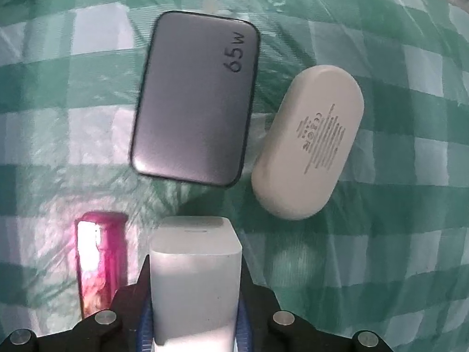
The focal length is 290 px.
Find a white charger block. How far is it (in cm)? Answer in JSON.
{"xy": [193, 300], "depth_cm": 8.6}
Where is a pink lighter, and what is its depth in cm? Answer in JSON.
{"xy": [101, 264], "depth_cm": 13.4}
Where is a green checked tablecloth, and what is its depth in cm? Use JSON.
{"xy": [391, 264], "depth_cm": 14.1}
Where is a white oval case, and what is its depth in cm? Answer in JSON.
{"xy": [308, 148], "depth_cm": 10.9}
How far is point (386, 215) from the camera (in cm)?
13.8
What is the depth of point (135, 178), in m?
0.139
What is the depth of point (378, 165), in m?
0.135
